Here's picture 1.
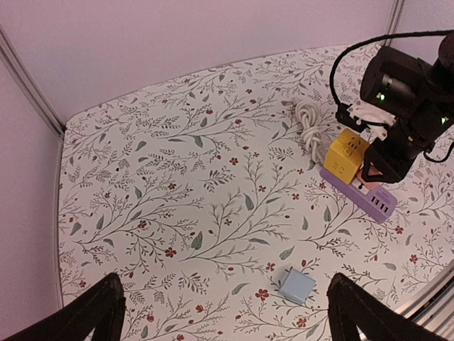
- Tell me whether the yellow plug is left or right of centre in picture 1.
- Right
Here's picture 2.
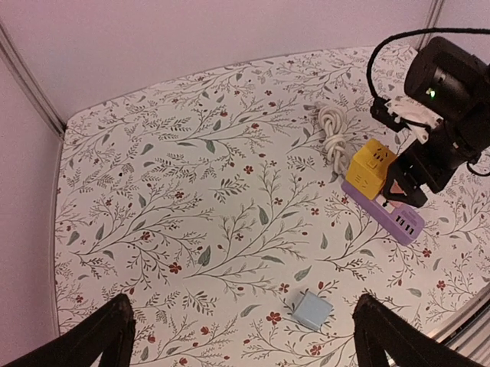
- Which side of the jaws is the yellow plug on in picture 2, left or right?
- Right
